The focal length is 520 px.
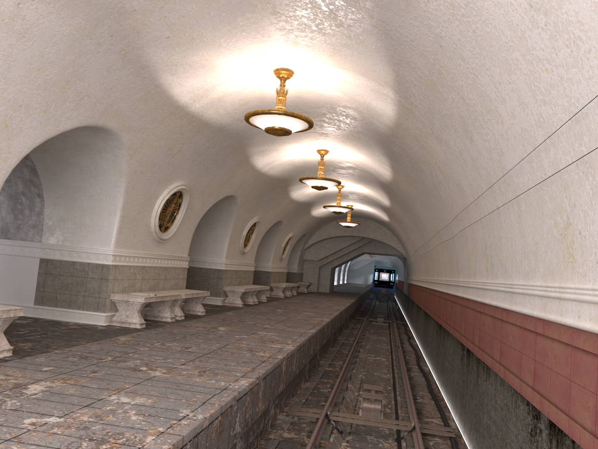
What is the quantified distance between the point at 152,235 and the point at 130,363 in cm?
442

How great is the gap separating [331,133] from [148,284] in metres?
4.70

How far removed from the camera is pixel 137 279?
934 centimetres

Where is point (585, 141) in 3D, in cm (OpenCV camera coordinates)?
(162, -47, 293)

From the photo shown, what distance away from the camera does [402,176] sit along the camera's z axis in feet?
36.7

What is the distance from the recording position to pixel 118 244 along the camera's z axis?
8597mm

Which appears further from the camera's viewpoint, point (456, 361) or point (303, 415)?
point (456, 361)

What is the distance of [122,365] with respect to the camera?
547 centimetres

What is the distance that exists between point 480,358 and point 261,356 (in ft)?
8.98

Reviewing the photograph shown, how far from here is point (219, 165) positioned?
1087 cm

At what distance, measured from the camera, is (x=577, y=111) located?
9.63 feet

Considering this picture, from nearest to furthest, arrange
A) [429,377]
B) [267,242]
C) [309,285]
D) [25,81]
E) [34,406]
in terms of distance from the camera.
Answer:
[34,406] → [25,81] → [429,377] → [267,242] → [309,285]

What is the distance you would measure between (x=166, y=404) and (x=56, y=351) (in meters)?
2.43

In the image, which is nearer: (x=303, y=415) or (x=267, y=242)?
(x=303, y=415)

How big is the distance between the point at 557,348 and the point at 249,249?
43.2 feet

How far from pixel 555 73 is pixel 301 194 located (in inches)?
565

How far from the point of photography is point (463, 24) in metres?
3.91

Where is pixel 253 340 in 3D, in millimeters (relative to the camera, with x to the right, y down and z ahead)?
(-719, 1818, 8120)

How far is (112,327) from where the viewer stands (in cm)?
821

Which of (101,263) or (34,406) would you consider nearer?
(34,406)

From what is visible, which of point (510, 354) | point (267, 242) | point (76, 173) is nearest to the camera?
point (510, 354)

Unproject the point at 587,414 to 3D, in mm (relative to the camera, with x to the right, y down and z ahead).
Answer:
(1658, 1090, 2980)

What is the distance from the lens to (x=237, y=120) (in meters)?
9.35
